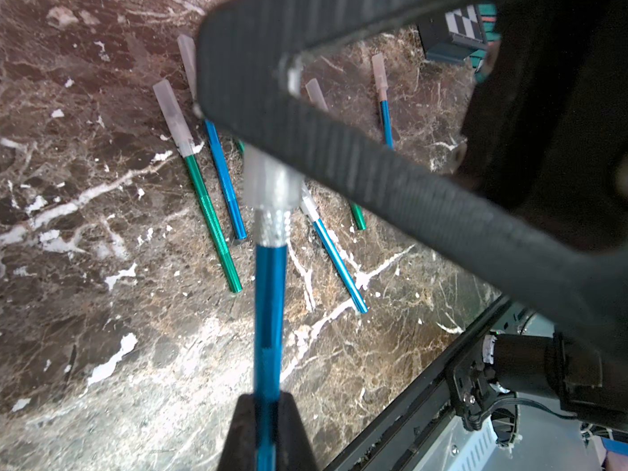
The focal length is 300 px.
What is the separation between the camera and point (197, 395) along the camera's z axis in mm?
180

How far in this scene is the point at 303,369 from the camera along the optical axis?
9.37 inches

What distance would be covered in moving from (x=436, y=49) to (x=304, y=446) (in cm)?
51.2

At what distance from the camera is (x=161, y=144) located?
19.0cm

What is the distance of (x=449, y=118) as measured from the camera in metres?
0.485

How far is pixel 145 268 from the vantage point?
171mm

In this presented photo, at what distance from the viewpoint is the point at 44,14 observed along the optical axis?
154 mm

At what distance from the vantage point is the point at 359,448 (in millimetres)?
262

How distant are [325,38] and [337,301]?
0.245 metres

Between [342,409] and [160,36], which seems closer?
[160,36]

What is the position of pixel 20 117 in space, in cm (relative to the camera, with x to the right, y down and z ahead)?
(-15.9, -6.0, 13.9)

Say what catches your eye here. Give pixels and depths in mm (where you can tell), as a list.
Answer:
- blue carving knife (268, 313): 70 mm
- protective cap (263, 179)

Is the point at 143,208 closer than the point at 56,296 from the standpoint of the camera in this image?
No

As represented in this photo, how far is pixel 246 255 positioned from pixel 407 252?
20.6cm

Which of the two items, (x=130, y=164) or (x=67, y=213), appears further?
(x=130, y=164)

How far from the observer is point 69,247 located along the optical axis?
14.6cm

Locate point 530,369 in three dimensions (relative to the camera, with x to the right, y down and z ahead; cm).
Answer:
(23.4, 14.0, 37.6)

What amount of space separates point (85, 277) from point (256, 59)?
164mm
